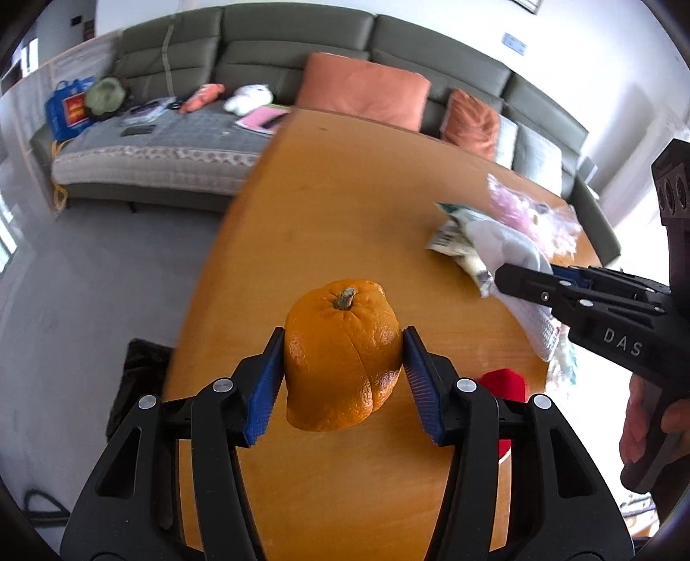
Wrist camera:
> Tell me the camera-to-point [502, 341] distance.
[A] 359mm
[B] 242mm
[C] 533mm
[B] 242mm
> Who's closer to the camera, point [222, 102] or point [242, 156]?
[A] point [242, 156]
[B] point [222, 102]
[A] point [242, 156]
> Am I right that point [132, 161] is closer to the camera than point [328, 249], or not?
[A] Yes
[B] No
[B] No
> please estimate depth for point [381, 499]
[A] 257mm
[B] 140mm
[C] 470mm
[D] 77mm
[B] 140mm
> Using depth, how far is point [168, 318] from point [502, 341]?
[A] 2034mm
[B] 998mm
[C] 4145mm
[B] 998mm
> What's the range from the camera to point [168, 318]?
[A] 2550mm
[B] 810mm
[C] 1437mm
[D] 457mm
[B] 810mm
